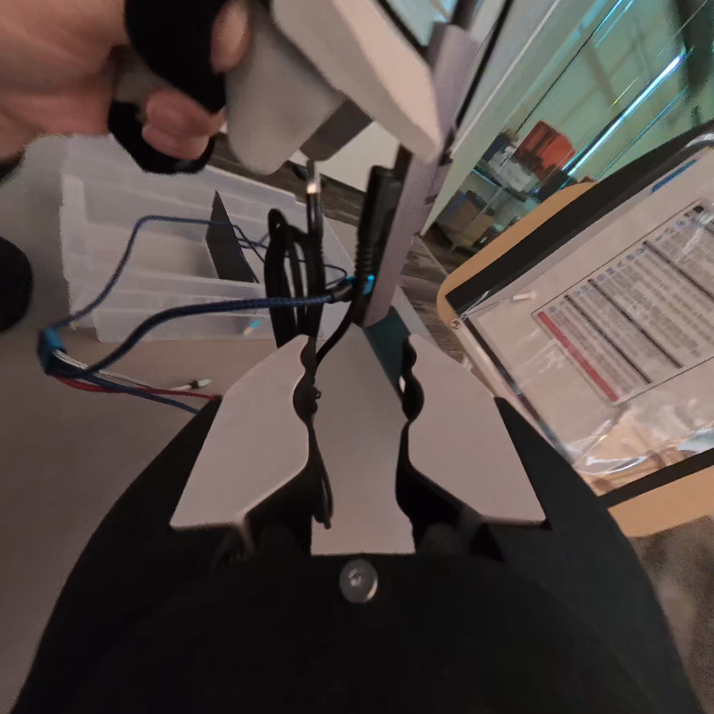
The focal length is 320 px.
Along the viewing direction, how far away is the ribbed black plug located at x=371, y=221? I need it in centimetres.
From where the picture was taken, the ribbed black plug located at x=371, y=221 is about 11.5 cm away.

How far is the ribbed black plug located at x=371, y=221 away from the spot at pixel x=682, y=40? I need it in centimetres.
Straight-line distance, the ribbed black plug located at x=371, y=221 to the spot at pixel x=682, y=40: 600.8 cm.

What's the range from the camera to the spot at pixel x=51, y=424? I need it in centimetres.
In camera coordinates, the spot at pixel x=51, y=424 has a depth of 25.3 cm.

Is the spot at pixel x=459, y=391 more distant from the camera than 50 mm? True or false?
true

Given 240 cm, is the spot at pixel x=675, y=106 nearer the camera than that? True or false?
false

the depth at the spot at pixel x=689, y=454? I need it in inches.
The estimated depth of the spot at pixel x=689, y=454 from the camera is 10.9 in.

